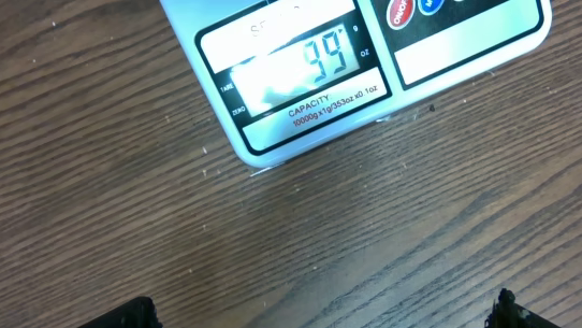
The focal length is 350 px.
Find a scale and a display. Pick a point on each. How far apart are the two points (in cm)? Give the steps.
Scale: pixel (310, 66), depth ≈ 14.9 cm
Display: pixel (281, 74), depth ≈ 14.8 cm
Offset in the image plane ≈ 1.3 cm
Depth offset = 14.9 - 14.8 = 0.1 cm
Distance = √(offset in the image plane² + depth offset²) = √(1.3² + 0.1²) = 1.3 cm
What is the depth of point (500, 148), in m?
0.17
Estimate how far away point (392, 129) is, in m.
0.17
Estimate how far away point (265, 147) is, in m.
0.16
